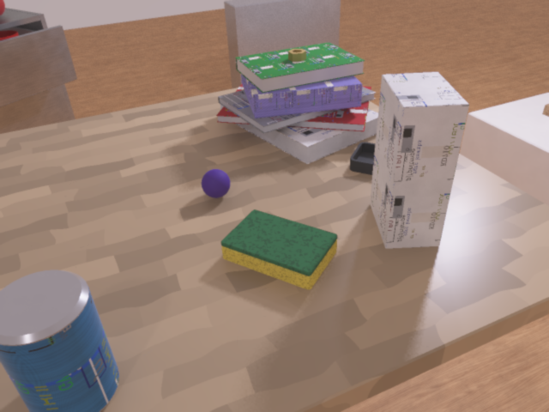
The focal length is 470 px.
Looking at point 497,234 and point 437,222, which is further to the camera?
point 497,234

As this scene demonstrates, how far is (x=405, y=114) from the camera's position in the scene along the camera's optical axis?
448 millimetres

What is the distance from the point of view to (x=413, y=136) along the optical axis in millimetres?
461

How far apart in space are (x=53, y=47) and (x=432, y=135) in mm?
1033

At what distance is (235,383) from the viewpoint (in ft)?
1.325

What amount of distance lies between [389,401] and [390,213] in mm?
759

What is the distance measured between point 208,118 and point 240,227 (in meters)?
0.386

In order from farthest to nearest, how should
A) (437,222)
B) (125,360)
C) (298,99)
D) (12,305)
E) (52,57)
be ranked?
(52,57)
(298,99)
(437,222)
(125,360)
(12,305)

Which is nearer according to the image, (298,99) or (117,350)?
(117,350)

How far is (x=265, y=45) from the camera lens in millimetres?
2447

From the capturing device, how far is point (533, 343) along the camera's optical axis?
1223mm

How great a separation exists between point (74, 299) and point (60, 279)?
1.12 inches

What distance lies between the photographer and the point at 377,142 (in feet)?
1.841

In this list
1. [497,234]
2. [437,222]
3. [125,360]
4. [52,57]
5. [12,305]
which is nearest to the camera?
[12,305]

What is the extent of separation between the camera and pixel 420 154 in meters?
0.473

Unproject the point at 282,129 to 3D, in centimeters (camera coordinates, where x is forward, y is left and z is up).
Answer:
(75.0, -1.3, 12.4)

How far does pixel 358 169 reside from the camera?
68.6cm

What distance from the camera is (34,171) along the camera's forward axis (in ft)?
2.394

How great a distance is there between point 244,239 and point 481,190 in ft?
1.114

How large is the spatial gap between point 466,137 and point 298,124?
118.5 centimetres

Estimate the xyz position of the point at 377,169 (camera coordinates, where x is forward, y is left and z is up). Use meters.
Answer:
(0.568, -0.125, 0.044)

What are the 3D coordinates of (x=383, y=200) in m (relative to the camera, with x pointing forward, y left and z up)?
(0.544, -0.127, 0.007)
